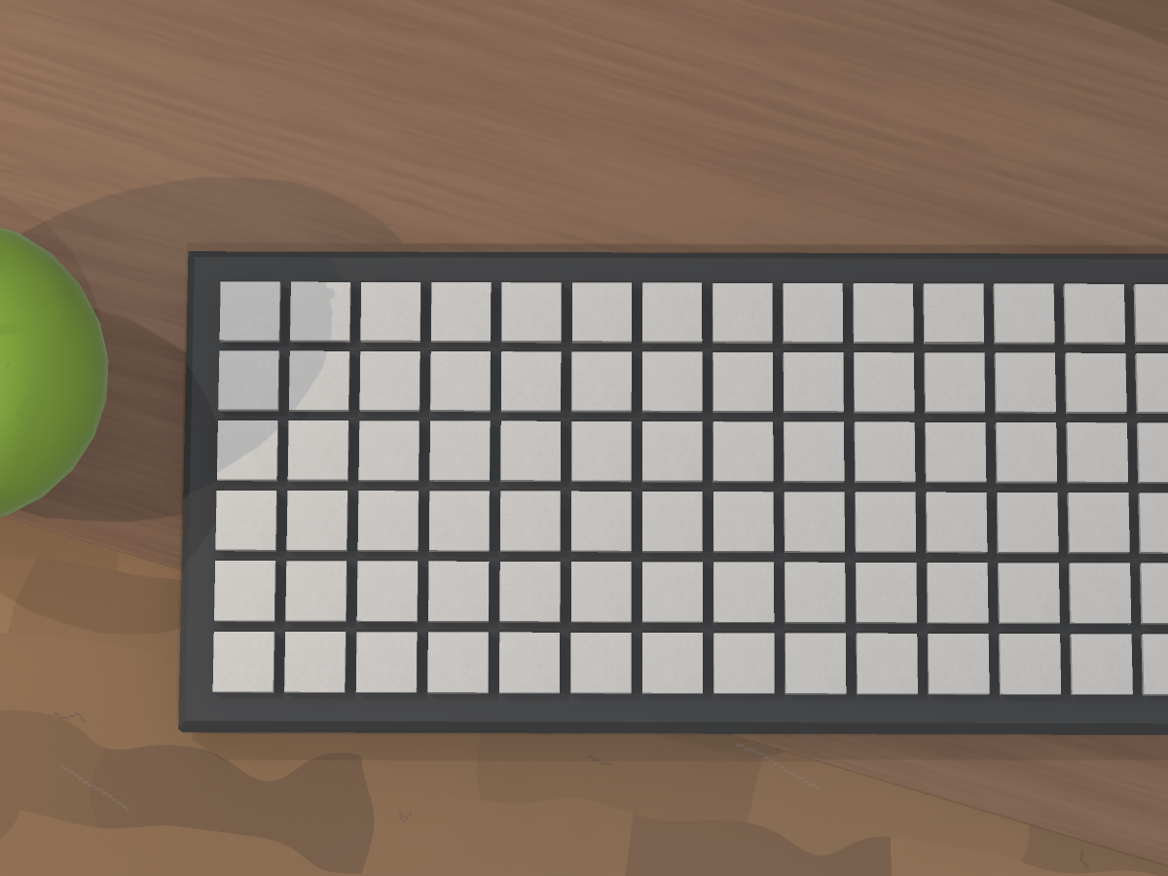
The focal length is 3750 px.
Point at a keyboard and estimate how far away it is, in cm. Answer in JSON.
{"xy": [675, 492], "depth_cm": 100.2}
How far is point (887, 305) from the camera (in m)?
1.01
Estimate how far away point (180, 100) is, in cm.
103.8
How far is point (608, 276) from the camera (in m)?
1.01
